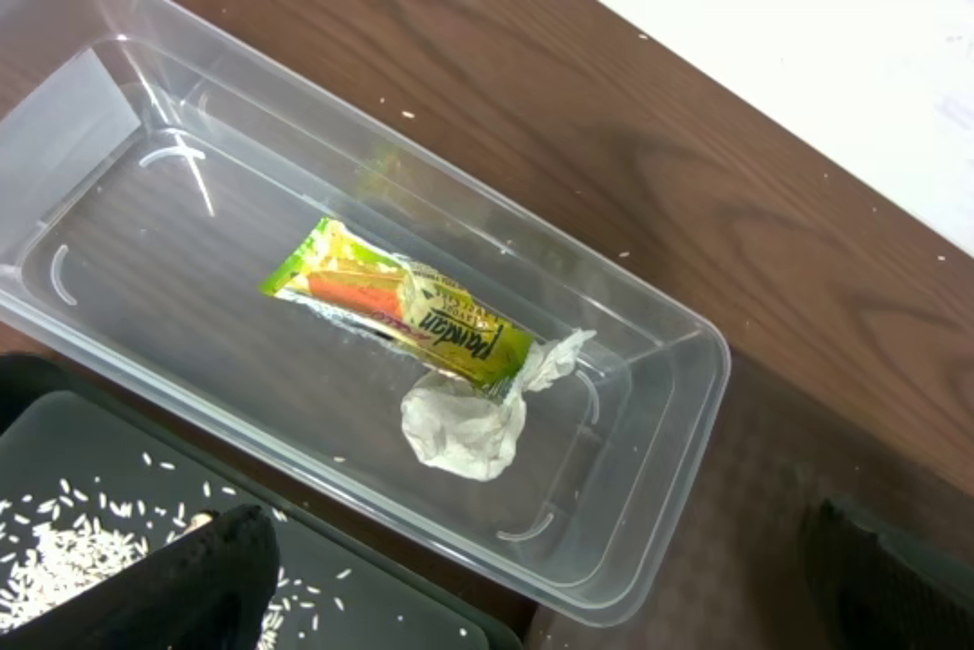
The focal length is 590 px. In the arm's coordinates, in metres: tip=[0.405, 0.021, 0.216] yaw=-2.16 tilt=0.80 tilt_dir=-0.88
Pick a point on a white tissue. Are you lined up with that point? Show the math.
White tissue: at (464, 430)
Going straight down, the gripper lands at: (410, 516)
Error right in the image ~ 0.022 m
Error up in the image ~ 0.040 m
Image right, in the arm's axes = (cos(yaw), sin(yaw)) = (cos(-2.16), sin(-2.16)) = (-0.556, -0.831)
Image up, in the arm's axes = (-sin(yaw), cos(yaw)) = (0.831, -0.556)
Move = error right * image right + error up * image up = 0.022 * (-0.556, -0.831) + 0.040 * (0.831, -0.556) = (0.021, -0.041) m
Target = tip + move = (0.405, 0.021) + (0.021, -0.041) = (0.426, -0.020) m
Distance to move = sqrt(0.021**2 + (-0.041)**2) = 0.046 m
Lined up (within 0.02 m)? 0.046 >= 0.02, so no
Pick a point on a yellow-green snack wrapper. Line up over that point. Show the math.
Yellow-green snack wrapper: at (395, 298)
Going straight down, the gripper lands at: (410, 516)
Error right in the image ~ -0.016 m
Error up in the image ~ 0.106 m
Image right, in the arm's axes = (cos(yaw), sin(yaw)) = (cos(-2.16), sin(-2.16)) = (-0.556, -0.831)
Image up, in the arm's axes = (-sin(yaw), cos(yaw)) = (0.831, -0.556)
Move = error right * image right + error up * image up = -0.016 * (-0.556, -0.831) + 0.106 * (0.831, -0.556) = (0.097, -0.046) m
Target = tip + move = (0.405, 0.021) + (0.097, -0.046) = (0.502, -0.025) m
Distance to move = sqrt(0.097**2 + (-0.046)**2) = 0.107 m
Already lined up (within 0.02 m)? 0.107 >= 0.02, so no
